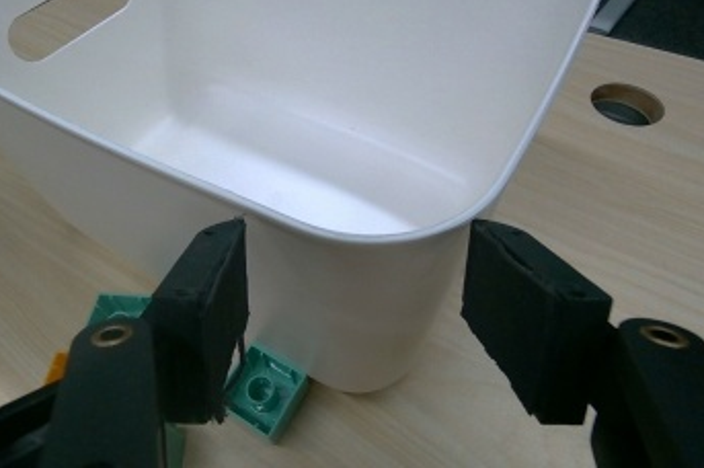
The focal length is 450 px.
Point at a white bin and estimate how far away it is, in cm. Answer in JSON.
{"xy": [317, 103], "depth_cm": 31.9}
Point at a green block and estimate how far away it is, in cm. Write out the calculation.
Position in the image: (267, 391)
Edge pixels: (238, 377), (294, 411)
Span in pixels = sqrt((294 - 238)^2 + (411 - 377)^2) = 66 px
Real span ≈ 3.1 cm
Depth = focal length * real span / span in pixels = 450 * 3.1 / 66 = 21.1 cm
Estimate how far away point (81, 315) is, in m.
0.252
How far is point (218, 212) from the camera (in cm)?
11.5
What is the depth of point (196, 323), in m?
0.069
